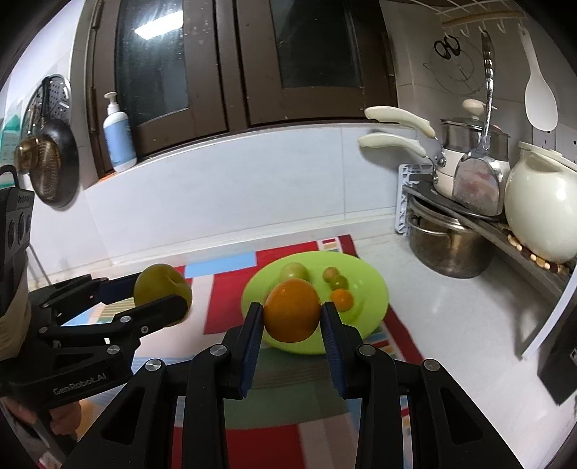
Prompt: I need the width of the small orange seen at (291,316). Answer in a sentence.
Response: The small orange seen at (291,316) has a width of 0.030m.

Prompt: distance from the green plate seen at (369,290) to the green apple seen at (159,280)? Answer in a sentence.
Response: The estimated distance from the green apple seen at (159,280) to the green plate seen at (369,290) is 0.285m.

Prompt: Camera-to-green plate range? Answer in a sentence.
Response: The depth at the green plate is 0.322m.

